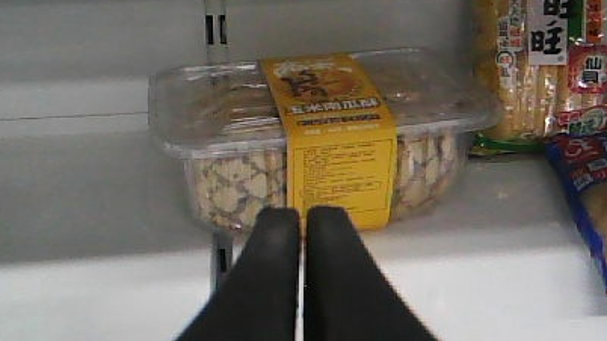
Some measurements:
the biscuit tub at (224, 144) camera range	48 cm
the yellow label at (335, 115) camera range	50 cm
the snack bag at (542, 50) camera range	63 cm
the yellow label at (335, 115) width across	7 cm
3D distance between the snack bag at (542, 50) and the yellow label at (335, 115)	22 cm
